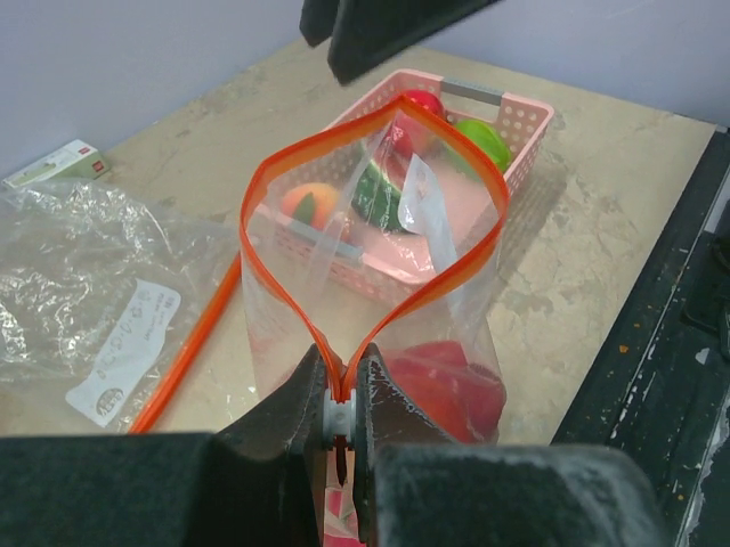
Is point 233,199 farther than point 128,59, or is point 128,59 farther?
point 128,59

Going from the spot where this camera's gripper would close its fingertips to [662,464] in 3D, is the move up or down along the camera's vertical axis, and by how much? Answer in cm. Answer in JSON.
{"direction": "down", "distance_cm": 11.5}

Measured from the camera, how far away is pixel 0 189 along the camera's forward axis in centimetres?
58.2

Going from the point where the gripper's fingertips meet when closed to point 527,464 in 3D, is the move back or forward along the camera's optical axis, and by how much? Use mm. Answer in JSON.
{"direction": "back", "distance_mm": 117}

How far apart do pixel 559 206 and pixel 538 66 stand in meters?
0.337

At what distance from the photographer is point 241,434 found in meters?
0.074

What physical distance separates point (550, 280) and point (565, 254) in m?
0.041

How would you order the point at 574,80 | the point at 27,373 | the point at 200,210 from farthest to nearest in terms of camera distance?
1. the point at 574,80
2. the point at 200,210
3. the point at 27,373

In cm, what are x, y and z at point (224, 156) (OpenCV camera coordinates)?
(-20.7, -17.0, 62.2)

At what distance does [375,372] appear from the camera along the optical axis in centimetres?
11.3

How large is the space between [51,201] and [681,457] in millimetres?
600

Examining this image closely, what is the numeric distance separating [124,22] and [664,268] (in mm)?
745

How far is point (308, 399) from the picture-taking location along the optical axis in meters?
0.094

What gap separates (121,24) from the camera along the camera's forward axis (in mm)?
608

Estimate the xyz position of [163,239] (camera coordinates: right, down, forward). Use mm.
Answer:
(-218, -40, 465)

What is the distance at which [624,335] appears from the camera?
1.320 ft

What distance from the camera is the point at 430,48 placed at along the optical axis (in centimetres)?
78.3

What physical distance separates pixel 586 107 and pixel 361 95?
332mm

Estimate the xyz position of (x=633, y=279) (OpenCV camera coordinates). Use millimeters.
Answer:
(262, 2, 439)

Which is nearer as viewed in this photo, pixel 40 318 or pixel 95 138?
pixel 40 318

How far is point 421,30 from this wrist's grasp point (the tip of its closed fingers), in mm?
116

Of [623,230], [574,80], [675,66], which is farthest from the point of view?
[574,80]

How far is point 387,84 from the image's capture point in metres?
0.554

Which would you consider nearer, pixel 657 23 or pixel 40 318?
pixel 40 318

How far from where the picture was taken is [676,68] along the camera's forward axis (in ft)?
1.972

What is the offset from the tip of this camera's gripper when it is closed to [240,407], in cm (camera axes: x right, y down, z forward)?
(-10.7, 8.9, 24.0)

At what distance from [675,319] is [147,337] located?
49.3 centimetres
